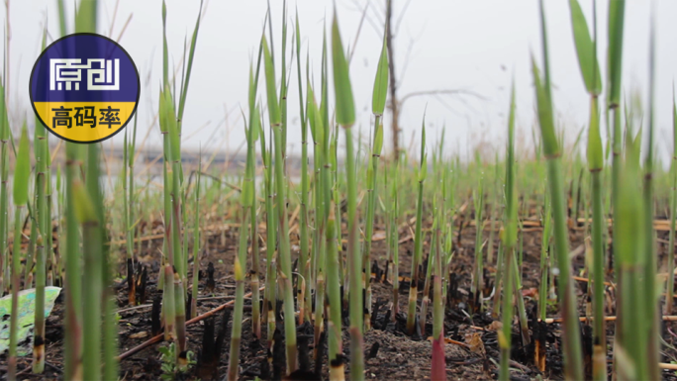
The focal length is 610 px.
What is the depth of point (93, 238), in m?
0.427
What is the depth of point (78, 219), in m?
0.423
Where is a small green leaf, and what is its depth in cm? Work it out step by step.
Pixel: (341, 80)
Opposite edges: (335, 10), (347, 127)
Span in pixels = √((347 − 335)² + (127 − 10)²) = 118 px
True span ≈ 9.9 cm
Depth = focal length × true span ÷ span in pixels = 610 × 9.9 ÷ 118 = 51.2 cm
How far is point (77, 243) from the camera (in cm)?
43.5
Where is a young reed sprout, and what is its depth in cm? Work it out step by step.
Pixel: (352, 196)
Opposite edges: (335, 9), (358, 380)
Span in pixels = √((358 − 335)² + (380 − 9)²) = 372 px
True span ≈ 32.5 cm
Depth = focal length × true span ÷ span in pixels = 610 × 32.5 ÷ 372 = 53.3 cm
